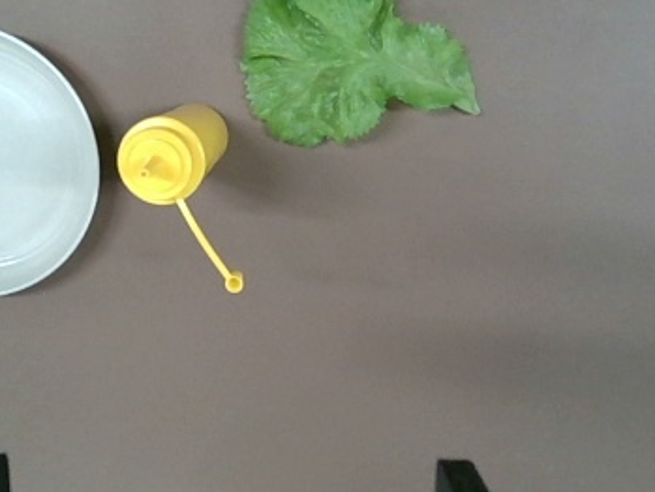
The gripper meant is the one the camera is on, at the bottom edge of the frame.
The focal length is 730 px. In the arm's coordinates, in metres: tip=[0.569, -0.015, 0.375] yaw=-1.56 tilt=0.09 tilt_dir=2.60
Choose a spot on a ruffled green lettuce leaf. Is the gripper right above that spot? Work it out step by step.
Ruffled green lettuce leaf: pixel (348, 59)
Where the gripper would land: (280, 195)
Gap right in the image ≈ 0.047 m
Gap up in the image ≈ 0.097 m
Image right, in the arm's axes = (cos(yaw), sin(yaw)) = (cos(-1.56), sin(-1.56)) = (0.011, -1.000)
Image up, in the arm's axes = (-sin(yaw), cos(yaw)) = (1.000, 0.011)
Move = gap right × image right + gap up × image up = 0.047 × (0.011, -1.000) + 0.097 × (1.000, 0.011) = (0.098, -0.046) m
Target = tip + move = (0.569, -0.015) + (0.098, -0.046) = (0.667, -0.061) m
Distance to move = √(0.098² + (-0.046)²) = 0.108 m
Lined up (within 0.02 m)? 0.108 ≥ 0.02, so no
